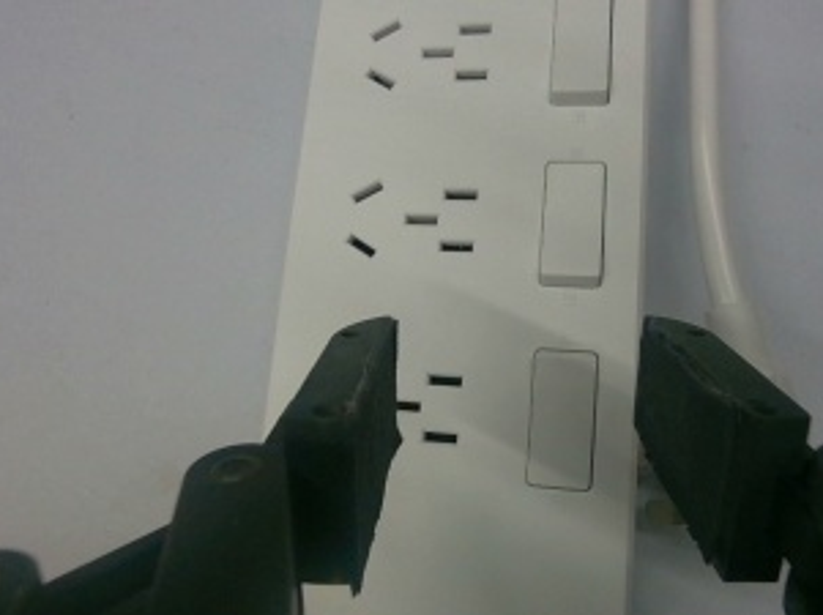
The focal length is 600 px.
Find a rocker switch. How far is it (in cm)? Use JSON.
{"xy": [561, 416], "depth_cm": 12.8}
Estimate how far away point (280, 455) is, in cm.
7.1
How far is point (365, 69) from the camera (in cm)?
15.2
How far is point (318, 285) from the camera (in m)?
0.144
